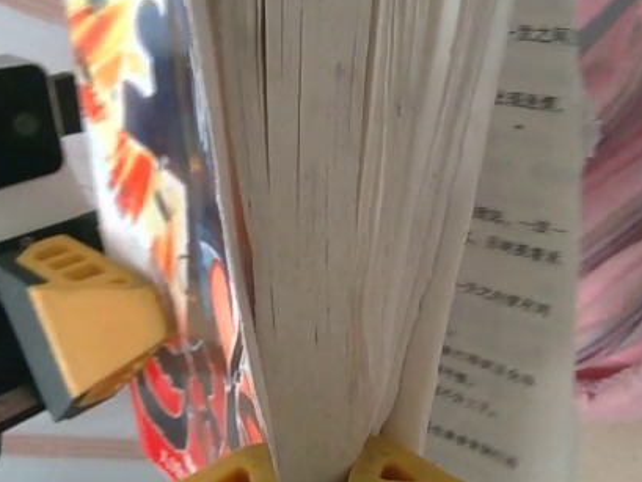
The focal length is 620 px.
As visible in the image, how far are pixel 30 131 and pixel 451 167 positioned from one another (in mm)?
163

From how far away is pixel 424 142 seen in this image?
0.287 feet

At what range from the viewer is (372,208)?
0.277ft

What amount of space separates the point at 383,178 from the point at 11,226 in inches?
6.50

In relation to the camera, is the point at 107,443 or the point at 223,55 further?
the point at 107,443

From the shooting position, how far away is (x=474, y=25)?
86 mm

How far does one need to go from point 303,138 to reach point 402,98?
1.6cm

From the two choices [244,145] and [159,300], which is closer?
[244,145]

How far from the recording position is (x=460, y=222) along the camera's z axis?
9.6 centimetres

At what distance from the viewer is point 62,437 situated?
751mm

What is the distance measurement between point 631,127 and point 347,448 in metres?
0.22

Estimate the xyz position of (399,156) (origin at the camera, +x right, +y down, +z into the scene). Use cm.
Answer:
(1.1, -1.2, 8.5)

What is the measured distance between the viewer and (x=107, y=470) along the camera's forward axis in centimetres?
78.6

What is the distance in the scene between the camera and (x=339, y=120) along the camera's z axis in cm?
7.8

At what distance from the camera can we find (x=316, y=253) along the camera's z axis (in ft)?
0.26

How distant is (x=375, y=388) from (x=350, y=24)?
5.1 cm

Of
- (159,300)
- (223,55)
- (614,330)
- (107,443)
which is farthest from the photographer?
(107,443)

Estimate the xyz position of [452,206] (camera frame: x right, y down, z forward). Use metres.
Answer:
(0.020, -0.005, 0.095)

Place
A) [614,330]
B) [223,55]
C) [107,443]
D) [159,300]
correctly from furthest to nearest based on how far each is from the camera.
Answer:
[107,443]
[614,330]
[159,300]
[223,55]

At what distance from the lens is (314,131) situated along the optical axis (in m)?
0.08

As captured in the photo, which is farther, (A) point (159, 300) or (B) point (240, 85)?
(A) point (159, 300)

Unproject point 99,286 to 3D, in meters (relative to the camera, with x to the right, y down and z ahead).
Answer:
(-0.058, 0.012, 0.161)

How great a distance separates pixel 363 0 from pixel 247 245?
33mm
